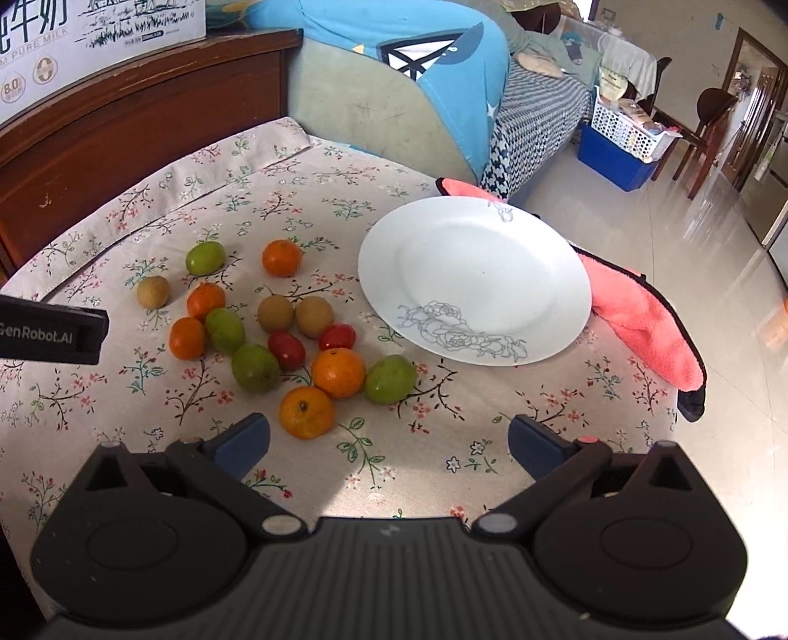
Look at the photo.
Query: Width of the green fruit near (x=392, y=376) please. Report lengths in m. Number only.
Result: 0.034
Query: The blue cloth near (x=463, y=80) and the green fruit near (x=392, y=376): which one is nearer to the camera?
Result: green fruit
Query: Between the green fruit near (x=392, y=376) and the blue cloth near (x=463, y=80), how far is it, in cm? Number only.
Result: 35.4
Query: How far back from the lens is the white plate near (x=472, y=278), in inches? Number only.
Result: 12.1
